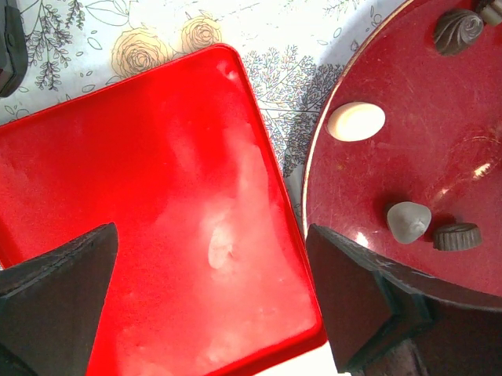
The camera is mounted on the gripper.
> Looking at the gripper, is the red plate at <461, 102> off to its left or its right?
Right.
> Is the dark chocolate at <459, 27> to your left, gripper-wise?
Nope.
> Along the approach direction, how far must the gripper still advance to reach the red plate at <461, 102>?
0.131 metres.
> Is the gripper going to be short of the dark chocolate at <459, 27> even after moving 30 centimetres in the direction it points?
Nope.
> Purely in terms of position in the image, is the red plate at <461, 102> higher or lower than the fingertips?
Higher.
